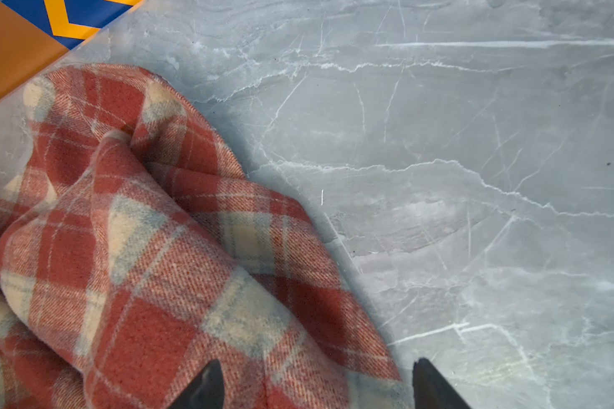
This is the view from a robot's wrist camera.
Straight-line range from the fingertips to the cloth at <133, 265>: twelve centimetres.
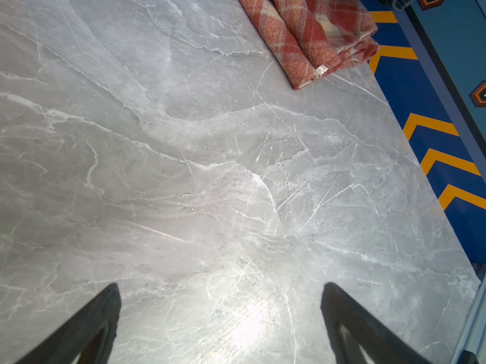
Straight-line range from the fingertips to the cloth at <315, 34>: thirty-four centimetres.
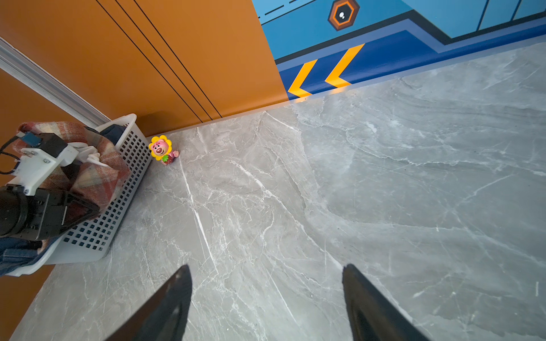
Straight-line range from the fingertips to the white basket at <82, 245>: forty-five centimetres.
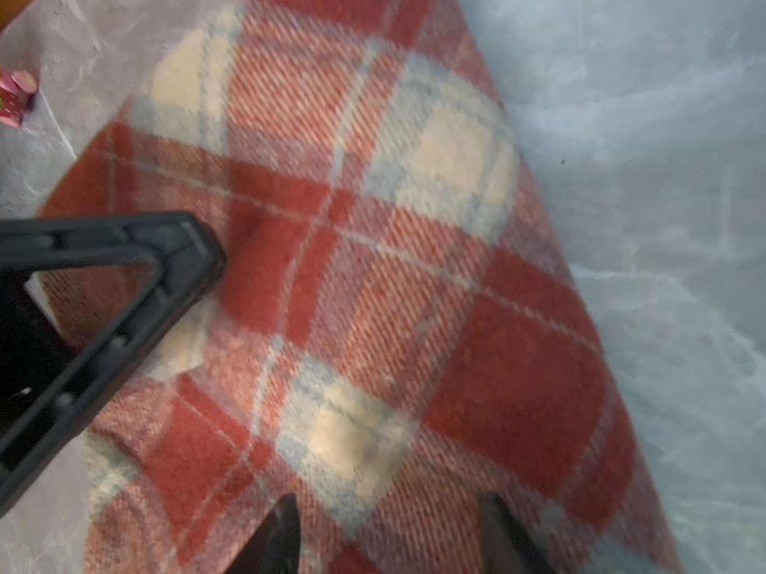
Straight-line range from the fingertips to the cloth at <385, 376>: three centimetres.
